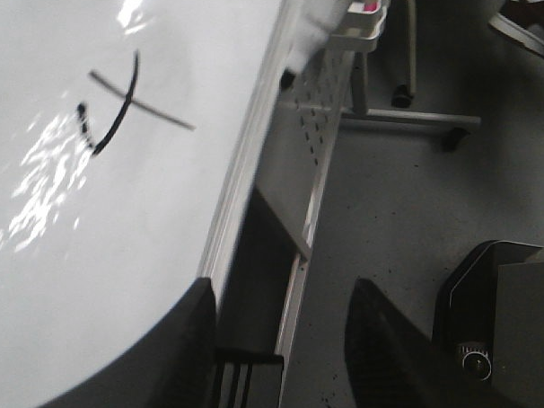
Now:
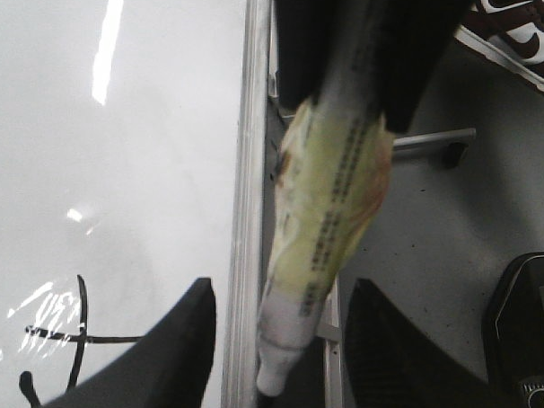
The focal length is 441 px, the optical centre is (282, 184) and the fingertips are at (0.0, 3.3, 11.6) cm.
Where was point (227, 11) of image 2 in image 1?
out of view
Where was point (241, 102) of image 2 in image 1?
out of view
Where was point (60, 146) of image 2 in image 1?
out of view
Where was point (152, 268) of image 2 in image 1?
[192, 70]
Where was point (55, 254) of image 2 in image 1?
[121, 24]
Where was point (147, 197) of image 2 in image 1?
[201, 14]
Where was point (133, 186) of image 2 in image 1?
[192, 0]
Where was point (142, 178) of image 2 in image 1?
out of view
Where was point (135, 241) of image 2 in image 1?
[184, 44]
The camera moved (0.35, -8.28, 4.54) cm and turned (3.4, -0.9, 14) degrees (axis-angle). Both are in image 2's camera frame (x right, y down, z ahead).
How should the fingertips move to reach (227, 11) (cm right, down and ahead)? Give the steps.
In image 1: out of view, so can't triangulate
Depth ≈ 32.3 cm
Right of the camera ≈ -4.0 cm
Down from the camera ≈ -12.5 cm
From the fingertips = (right, down, depth) - fingertips = (-4.0, -12.5, 32.3) - (0.0, 3.3, 11.6) = (-4.0, -15.8, 20.7) cm
If I closed now, would that point be between the fingertips? no
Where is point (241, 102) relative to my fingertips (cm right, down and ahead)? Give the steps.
In image 1: out of view, so can't triangulate
Depth ≈ 30.2 cm
Right of the camera = (x - centre x) · depth / focal length = (241 - 282) · 30.2 / 441 = -2.8 cm
Down from the camera = (y - centre y) · depth / focal length = (102 - 184) · 30.2 / 441 = -5.6 cm
From the fingertips = (right, down, depth) - fingertips = (-2.8, -5.6, 30.2) - (0.0, 3.3, 11.6) = (-2.8, -8.9, 18.6) cm
If I closed now, would that point be between the fingertips? no
